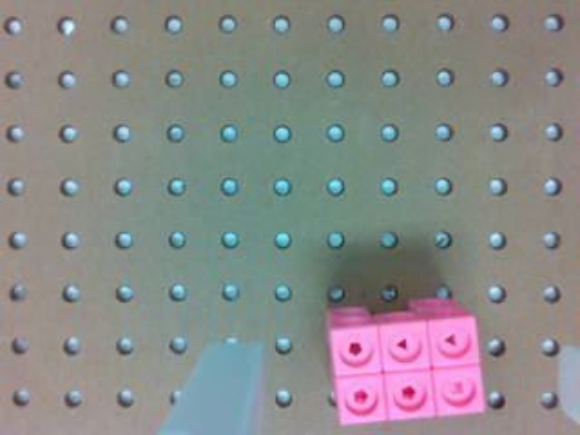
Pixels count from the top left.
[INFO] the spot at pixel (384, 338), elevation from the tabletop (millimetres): 39
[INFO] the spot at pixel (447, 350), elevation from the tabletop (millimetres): 39
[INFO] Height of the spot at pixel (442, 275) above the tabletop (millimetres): 0
